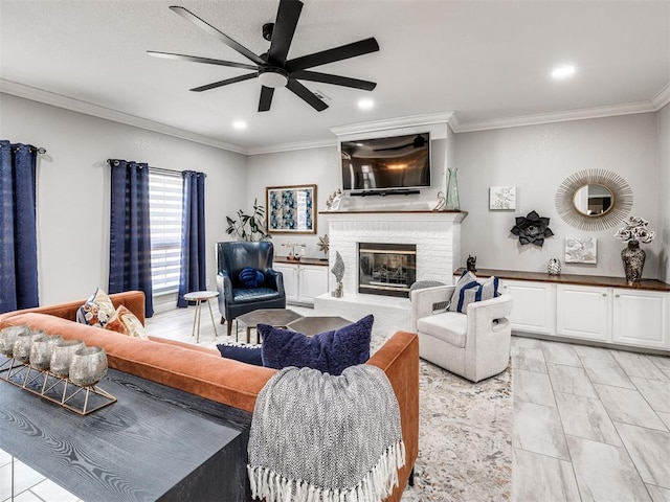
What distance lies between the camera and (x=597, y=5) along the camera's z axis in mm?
2174

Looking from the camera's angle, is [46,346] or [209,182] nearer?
[46,346]

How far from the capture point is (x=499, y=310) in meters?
2.93

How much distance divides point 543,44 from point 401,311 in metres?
2.91

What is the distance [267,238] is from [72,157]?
9.99 feet

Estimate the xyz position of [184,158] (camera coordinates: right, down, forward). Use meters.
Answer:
(-2.25, -1.39, 5.25)

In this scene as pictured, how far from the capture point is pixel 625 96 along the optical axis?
12.0 feet

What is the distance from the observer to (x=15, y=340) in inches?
55.6

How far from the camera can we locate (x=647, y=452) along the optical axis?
2.04 m

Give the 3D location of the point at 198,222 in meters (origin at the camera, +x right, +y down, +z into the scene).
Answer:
(-2.08, -0.44, 5.35)

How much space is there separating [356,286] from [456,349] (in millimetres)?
2194

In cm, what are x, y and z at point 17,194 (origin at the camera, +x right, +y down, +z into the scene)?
(-309, -56, 342)

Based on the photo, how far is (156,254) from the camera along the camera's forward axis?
193 inches

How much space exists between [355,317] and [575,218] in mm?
2924

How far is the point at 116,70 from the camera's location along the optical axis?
3105 mm

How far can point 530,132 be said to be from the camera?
437cm

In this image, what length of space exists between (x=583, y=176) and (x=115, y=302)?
5.02 m

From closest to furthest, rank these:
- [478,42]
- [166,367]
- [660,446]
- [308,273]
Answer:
1. [166,367]
2. [660,446]
3. [478,42]
4. [308,273]

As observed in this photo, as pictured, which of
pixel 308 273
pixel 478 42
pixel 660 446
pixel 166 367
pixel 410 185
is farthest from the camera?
pixel 308 273

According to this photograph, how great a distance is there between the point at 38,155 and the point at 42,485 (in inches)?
157

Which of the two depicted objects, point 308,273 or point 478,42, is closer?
point 478,42

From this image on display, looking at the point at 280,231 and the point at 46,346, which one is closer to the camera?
the point at 46,346

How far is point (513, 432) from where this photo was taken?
2.22 meters
